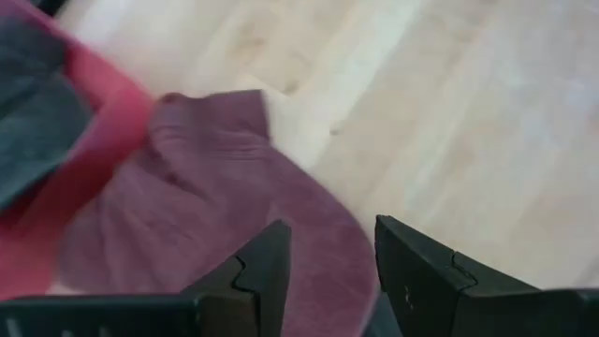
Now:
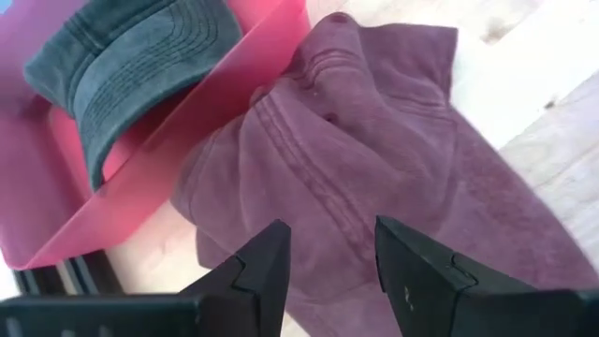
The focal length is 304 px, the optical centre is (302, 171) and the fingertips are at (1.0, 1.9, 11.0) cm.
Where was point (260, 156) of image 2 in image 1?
[120, 219]
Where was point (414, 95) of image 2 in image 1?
[237, 145]
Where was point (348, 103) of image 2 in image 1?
[178, 166]
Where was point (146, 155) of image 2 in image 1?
[18, 242]
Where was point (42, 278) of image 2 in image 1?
out of view
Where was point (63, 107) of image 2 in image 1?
out of view
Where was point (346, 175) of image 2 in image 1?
[186, 220]
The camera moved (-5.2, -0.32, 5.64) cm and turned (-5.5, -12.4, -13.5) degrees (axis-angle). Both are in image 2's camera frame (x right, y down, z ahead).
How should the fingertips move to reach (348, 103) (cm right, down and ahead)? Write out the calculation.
Match in image 1: (178, 166)
Lens distortion: small
Without the rotation = (178, 166) rotated by (5.5, 12.4, 13.5) degrees = (256, 118)
Disparity in x = 256 - 348 = -92 px
Pixels from centre = 256 - 302 = -46 px
Depth = (focal length * move right - pixels from centre * move ahead) / disparity = (304 * (-5.2) - (-46) * 5.64) / (-92) = (-1580.8 - (-259.44)) / (-92) = -1321.36 / (-92) = 14.4 cm
Right of the camera = (x - centre x) * depth / focal length = (348 - 302) * 14.4 / 304 = 2.2 cm
Down from the camera = (y - centre y) * depth / focal length = (103 - 171) * 14.4 / 304 = -3.2 cm
From the fingertips = (right, down, depth) - fingertips = (2.2, -3.2, 14.4) - (1.0, 1.9, 11.0) = (1.2, -5.1, 3.4) cm
Is that point where the fingertips would close? no
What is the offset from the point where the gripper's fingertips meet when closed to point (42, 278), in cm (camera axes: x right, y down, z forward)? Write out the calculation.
Match in image 1: out of view, so can't triangulate
Estimated depth ~ 24.1 cm
Right of the camera ~ -20.9 cm
Down from the camera ~ 8.6 cm
From the fingertips = (right, down, depth) - fingertips = (-20.9, 8.6, 24.1) - (1.0, 1.9, 11.0) = (-21.9, 6.7, 13.1) cm
Is that point where the fingertips would close? no
